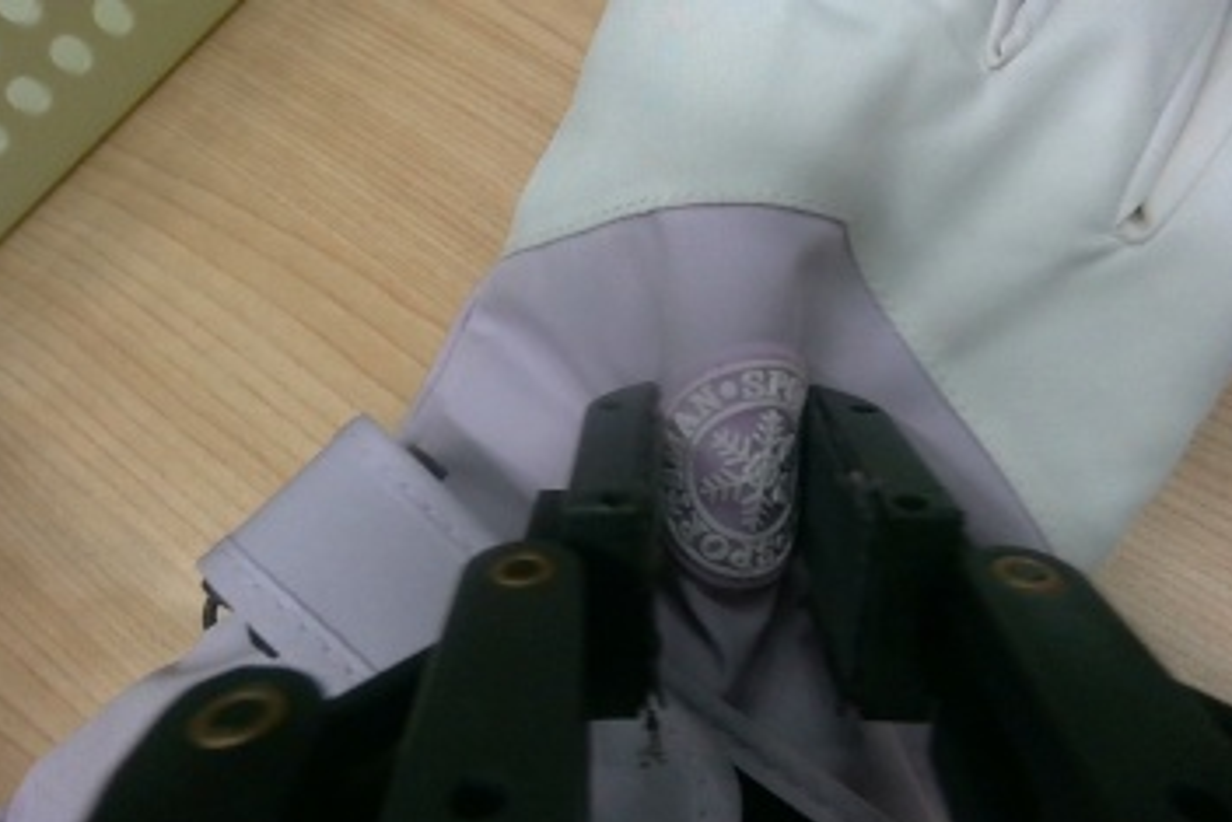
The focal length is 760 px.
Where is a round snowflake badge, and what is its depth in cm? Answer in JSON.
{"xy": [736, 477], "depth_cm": 9.2}
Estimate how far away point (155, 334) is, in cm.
19.0
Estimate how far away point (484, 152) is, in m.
0.197
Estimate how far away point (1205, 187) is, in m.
0.102
